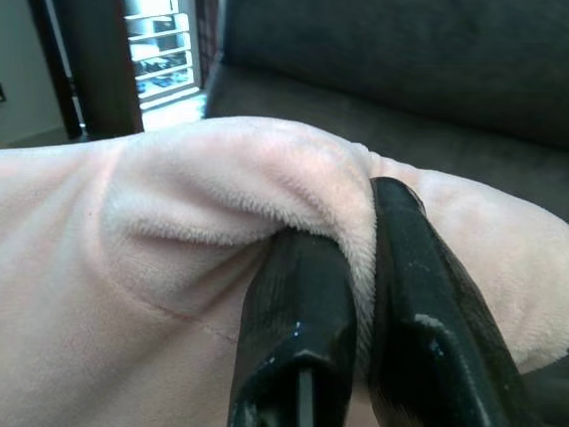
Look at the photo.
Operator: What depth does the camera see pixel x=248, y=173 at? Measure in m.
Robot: Roughly 0.069 m.
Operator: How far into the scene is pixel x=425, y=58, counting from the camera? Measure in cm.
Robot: 45.4 cm from the camera.
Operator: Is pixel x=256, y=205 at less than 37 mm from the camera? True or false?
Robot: false
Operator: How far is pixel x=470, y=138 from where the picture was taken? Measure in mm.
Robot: It's about 476 mm away.
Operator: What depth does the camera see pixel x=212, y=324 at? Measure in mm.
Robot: Looks like 84 mm.
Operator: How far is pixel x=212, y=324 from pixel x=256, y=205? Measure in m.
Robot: It comes to 0.031 m.
